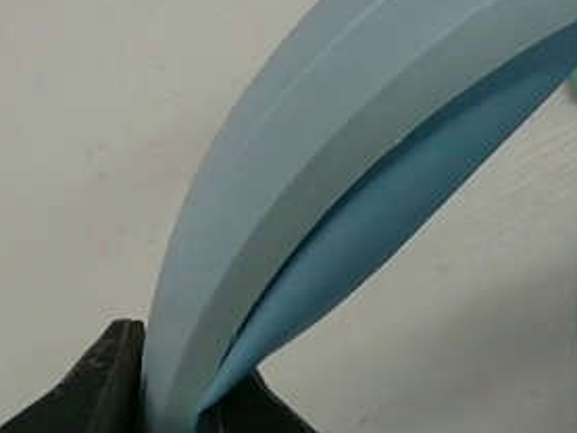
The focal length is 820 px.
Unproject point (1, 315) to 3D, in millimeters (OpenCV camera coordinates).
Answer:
(-159, 55, 434)

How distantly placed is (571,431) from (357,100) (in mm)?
310

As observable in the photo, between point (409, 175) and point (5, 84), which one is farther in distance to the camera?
point (5, 84)

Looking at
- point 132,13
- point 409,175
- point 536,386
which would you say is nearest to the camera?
point 409,175

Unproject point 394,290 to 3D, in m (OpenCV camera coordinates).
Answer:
(0.048, 0.034, 0.383)

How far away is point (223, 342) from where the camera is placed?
0.324 ft

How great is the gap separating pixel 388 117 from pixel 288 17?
332 millimetres

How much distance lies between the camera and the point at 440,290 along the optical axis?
37.8cm

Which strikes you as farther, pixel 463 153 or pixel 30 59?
pixel 30 59

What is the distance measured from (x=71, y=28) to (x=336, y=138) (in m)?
0.38

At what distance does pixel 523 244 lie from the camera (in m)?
0.37

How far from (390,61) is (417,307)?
0.30 meters

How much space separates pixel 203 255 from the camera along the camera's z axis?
0.332 ft

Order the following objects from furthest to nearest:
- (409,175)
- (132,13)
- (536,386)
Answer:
(132,13) > (536,386) > (409,175)

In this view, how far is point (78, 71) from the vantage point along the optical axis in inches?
17.14

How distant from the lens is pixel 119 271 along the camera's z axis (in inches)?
16.47

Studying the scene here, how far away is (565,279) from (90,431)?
30.9cm

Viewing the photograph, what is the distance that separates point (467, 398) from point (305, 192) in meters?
0.30

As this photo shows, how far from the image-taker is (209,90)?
1.362 ft

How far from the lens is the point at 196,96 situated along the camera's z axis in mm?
417

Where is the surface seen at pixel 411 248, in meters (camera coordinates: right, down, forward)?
(0.056, 0.015, 0.383)

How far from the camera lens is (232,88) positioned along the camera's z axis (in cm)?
41.2

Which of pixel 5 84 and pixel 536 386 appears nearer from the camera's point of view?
pixel 536 386
